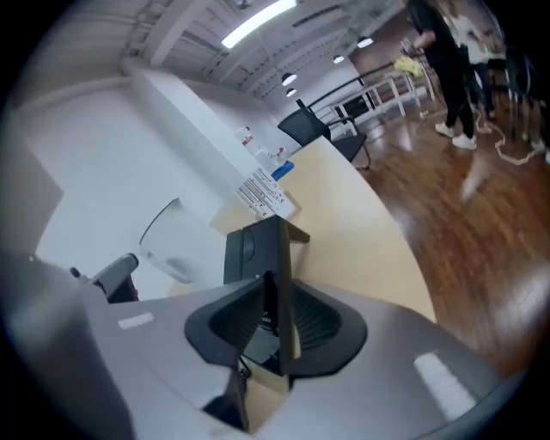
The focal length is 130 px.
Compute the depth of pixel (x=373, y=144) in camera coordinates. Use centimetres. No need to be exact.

From where the picture was taken, pixel (x=373, y=144) is about 156 centimetres away.

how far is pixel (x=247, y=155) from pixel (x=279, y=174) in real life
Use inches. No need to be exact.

Straight-line distance, pixel (x=279, y=174) to pixel (x=247, y=155): 41 inches.

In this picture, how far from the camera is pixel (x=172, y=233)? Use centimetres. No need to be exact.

The camera is separated from pixel (x=172, y=233) by 20 centimetres.

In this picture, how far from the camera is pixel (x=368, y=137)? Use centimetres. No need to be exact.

The estimated depth of pixel (x=368, y=137) from the camera is 179 centimetres.

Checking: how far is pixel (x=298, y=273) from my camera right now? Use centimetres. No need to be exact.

The camera sees pixel (x=298, y=273) at a depth of 20 centimetres.

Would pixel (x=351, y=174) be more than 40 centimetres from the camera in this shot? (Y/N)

N.

